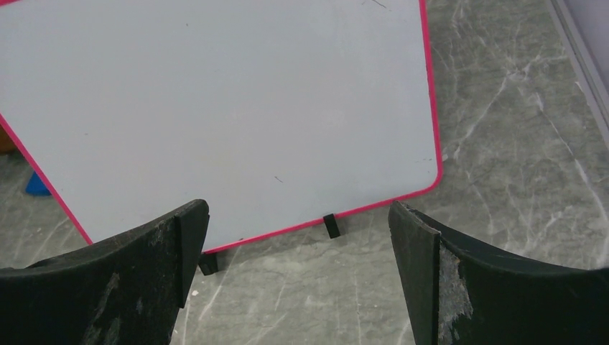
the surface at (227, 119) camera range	31.4 centimetres
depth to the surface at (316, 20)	29.5 centimetres
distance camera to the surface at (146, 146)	31.4 centimetres
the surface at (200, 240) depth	14.5 centimetres
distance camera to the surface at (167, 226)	11.5 centimetres
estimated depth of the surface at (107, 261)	8.1 centimetres
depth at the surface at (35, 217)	48.0 centimetres
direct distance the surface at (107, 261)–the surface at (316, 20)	27.8 centimetres
